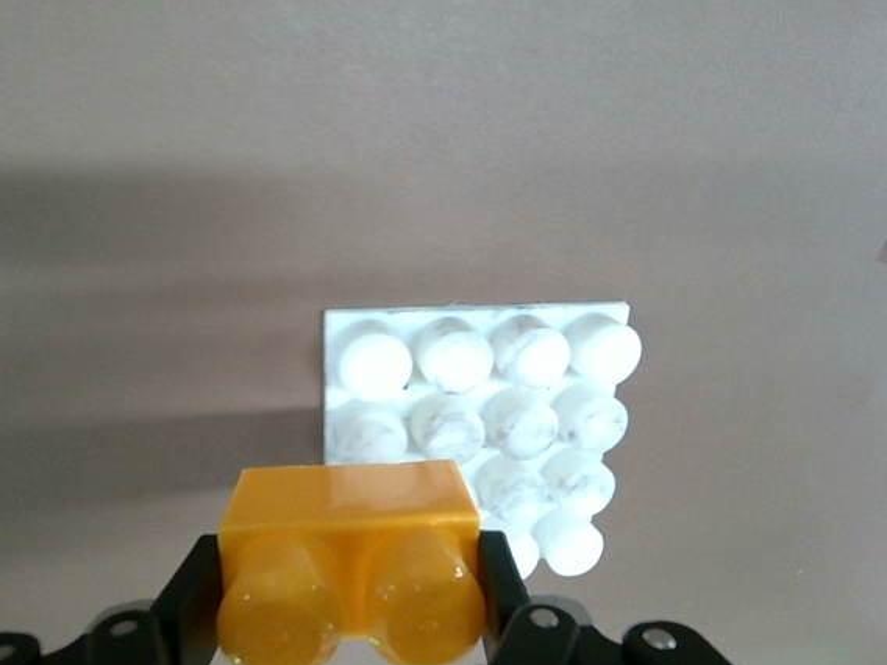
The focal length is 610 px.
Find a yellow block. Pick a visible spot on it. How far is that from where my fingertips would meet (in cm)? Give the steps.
Where the fingertips would meet: at (354, 558), depth ≈ 16.4 cm
Yellow block: at (349, 565), depth ≈ 14.0 cm
Forward = object depth - fingertip depth = 14.0 - 16.4 = -2.4 cm
Right of the fingertips ≈ 0.0 cm
Down from the fingertips ≈ -0.7 cm
Straight-line distance = √(forward² + right² + down²) = √((-2.4)² + 0.0² + (-0.7)²) = 2.5 cm
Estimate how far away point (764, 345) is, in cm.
28.7
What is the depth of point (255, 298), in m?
0.223
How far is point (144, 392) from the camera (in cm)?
22.5
